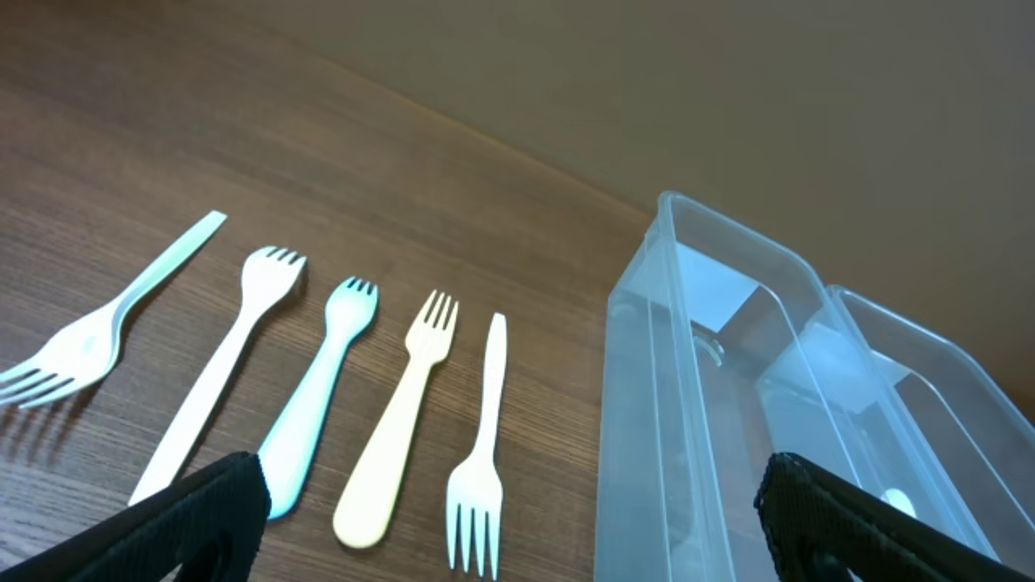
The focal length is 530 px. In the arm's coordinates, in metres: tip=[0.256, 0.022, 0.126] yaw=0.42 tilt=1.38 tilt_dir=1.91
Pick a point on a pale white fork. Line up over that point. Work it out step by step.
Pale white fork: at (270, 272)
Going straight down, the gripper lands: below the picture
Error right in the picture ≈ -0.090 m
Error up in the picture ≈ 0.175 m
Picture right, in the arm's axes = (cos(yaw), sin(yaw)) = (cos(0.42), sin(0.42)) = (0.913, 0.408)
Picture up, in the arm's axes = (-sin(yaw), cos(yaw)) = (-0.408, 0.913)
Move = error right × picture right + error up × picture up = -0.090 × (0.913, 0.408) + 0.175 × (-0.408, 0.913) = (-0.154, 0.123) m
Goal = tip + move = (0.256, 0.022) + (-0.154, 0.123) = (0.102, 0.145) m
Length of the move = √((-0.154)² + 0.123²) = 0.197 m
Lined up before the move (within 0.02 m)? 0.197 ≥ 0.02, so no
